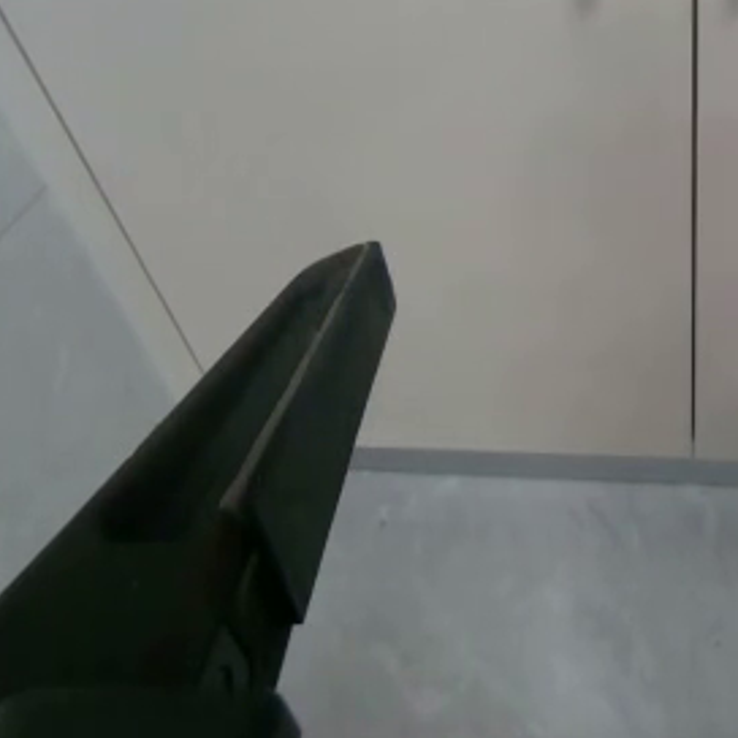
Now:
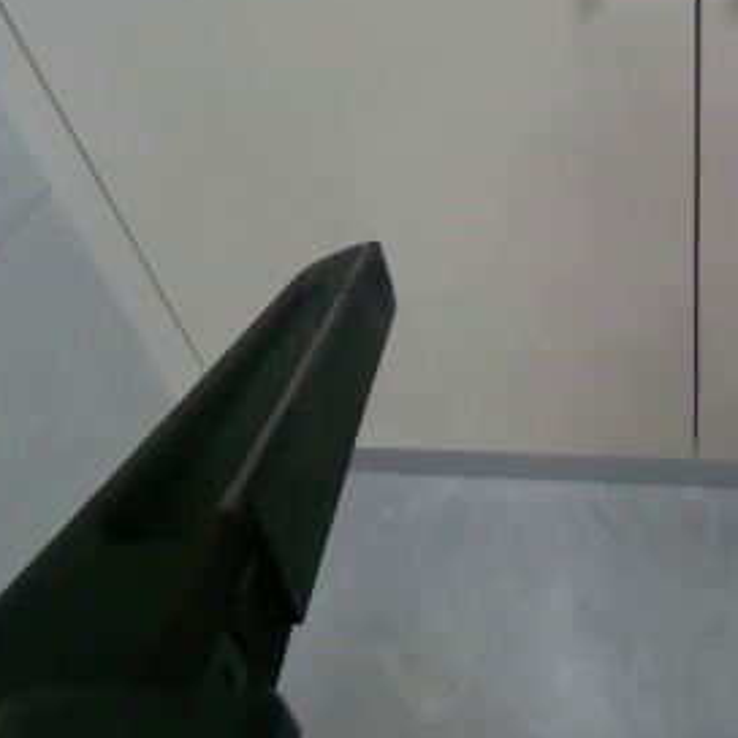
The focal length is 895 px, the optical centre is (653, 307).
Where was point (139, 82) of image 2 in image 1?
[135, 84]
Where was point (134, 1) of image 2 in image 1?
[129, 2]
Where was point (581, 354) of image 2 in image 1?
[580, 354]
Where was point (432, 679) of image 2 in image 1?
[431, 679]
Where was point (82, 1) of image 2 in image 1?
[78, 2]
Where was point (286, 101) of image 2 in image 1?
[282, 102]
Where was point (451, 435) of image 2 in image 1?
[450, 435]
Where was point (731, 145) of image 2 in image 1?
[728, 145]
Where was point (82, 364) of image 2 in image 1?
[80, 366]
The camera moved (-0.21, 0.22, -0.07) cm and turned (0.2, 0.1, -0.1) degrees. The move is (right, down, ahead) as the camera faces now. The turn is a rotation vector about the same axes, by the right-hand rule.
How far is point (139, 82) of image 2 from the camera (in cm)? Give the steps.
Same point in image 1: (135, 84)
Lens distortion: small
Without the rotation = (135, 84) rotated by (-0.2, -0.1, 0.1) degrees = (134, 86)
Shift in x = 134 − 139 = -5 px, too small to triangulate
Estimated depth ≈ 51.6 cm
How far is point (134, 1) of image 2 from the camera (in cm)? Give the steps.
Same point in image 1: (129, 2)
Lens distortion: small
Without the rotation = (129, 2) rotated by (-0.2, -0.1, 0.1) degrees = (128, 4)
Shift in x = 128 − 134 = -6 px, too small to triangulate
Estimated depth ≈ 48.1 cm
